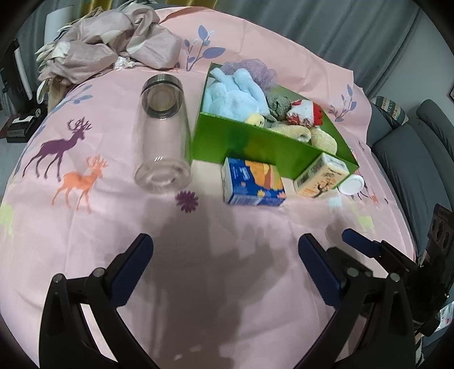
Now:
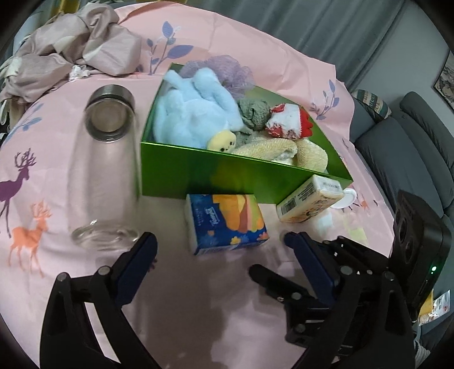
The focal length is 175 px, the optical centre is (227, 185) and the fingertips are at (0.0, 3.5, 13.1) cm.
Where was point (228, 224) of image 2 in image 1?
[256, 180]
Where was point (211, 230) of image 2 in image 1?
[244, 182]
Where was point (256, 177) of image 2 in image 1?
[278, 150]
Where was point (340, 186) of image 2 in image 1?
[345, 166]
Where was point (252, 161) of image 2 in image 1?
[276, 135]
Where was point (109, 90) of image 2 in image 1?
[163, 77]
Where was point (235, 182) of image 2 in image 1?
[262, 153]
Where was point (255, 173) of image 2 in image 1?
[277, 147]
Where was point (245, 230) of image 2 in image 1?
[269, 187]
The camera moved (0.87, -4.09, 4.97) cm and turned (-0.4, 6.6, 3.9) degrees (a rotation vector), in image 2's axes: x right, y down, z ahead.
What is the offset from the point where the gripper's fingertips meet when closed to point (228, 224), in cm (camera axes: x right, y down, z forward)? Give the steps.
Same point in image 1: (256, 180)
Lens distortion: small
With the camera's turn undone = (256, 180) rotated by (0.4, -6.6, -3.9) degrees = (235, 178)
Disparity in y = 178 - 224 = -46 px
Pixels from centre = 178 - 185 = -7 px
Depth = (focal length × move down - pixels from centre × move ahead) / disparity = (175 × (-4.09) - (-7) × 4.97) / (-46) = (-715.75 - (-34.79)) / (-46) = -680.96 / (-46) = 14.8 cm
Right of the camera = (x - centre x) × depth / focal length = (228 - 227) × 14.8 / 175 = 0.1 cm
Down from the camera = (y - centre y) × depth / focal length = (224 - 185) × 14.8 / 175 = 3.3 cm
Offset = (right, down, depth) - fingertips = (0.1, 3.3, 14.8) - (0.0, 3.5, 13.1) = (0.1, -0.2, 1.7) cm
Between the fingers? no
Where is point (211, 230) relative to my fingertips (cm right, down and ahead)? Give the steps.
Same point in image 1: (244, 182)
Lens distortion: small
With the camera's turn undone = (244, 182) rotated by (0.4, -6.6, -3.9) degrees = (224, 180)
Disparity in y = 180 - 230 = -50 px
Pixels from centre = 180 - 185 = -5 px
Depth = (focal length × move down - pixels from centre × move ahead) / disparity = (175 × (-4.09) - (-5) × 4.97) / (-50) = (-715.75 - (-24.85)) / (-50) = -690.9 / (-50) = 13.8 cm
Right of the camera = (x - centre x) × depth / focal length = (211 - 227) × 13.8 / 175 = -1.3 cm
Down from the camera = (y - centre y) × depth / focal length = (230 - 185) × 13.8 / 175 = 3.5 cm
Offset = (right, down, depth) - fingertips = (-1.3, 3.5, 13.8) - (0.0, 3.5, 13.1) = (-1.3, 0.0, 0.7) cm
Between the fingers? maybe
